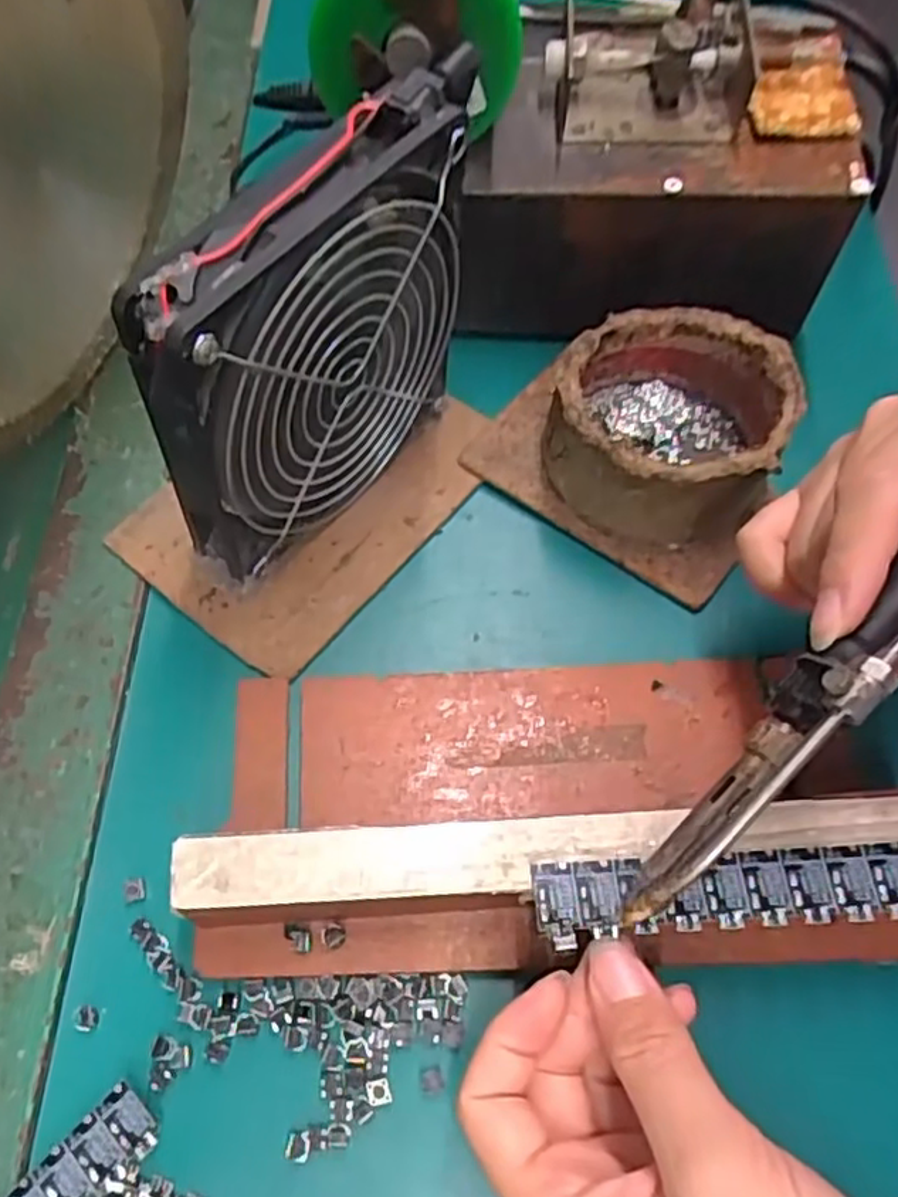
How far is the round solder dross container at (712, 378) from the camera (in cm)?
31.3
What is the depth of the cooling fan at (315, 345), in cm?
27.7
